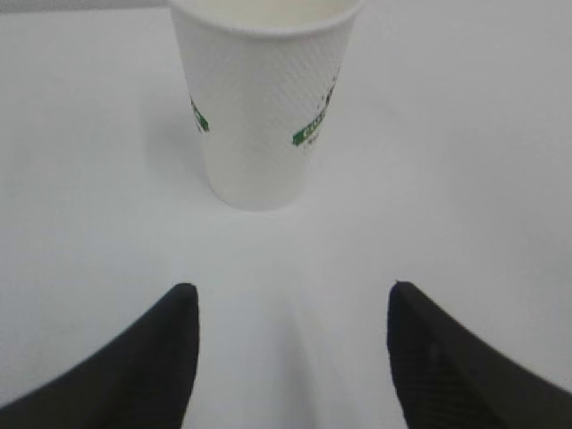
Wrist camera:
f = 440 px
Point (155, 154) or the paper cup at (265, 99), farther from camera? point (155, 154)
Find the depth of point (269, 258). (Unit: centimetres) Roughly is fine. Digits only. 22
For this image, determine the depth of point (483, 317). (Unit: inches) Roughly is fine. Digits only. 8
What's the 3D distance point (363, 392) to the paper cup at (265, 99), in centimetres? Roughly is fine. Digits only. 12
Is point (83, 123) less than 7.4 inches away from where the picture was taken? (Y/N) N
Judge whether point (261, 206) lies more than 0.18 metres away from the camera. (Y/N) Y
